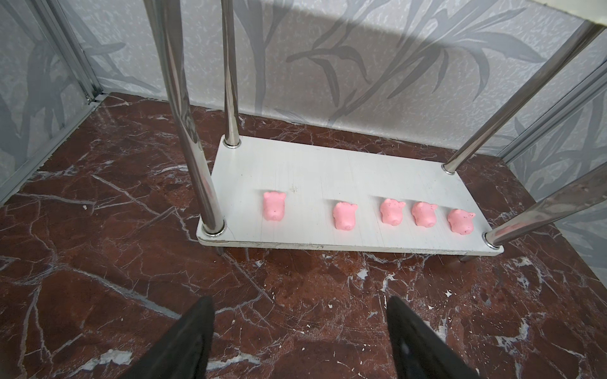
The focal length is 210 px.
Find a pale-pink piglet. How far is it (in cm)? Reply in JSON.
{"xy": [422, 211], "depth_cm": 35.1}
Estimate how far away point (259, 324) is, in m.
0.29
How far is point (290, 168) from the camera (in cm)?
37.5
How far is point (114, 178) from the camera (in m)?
0.37
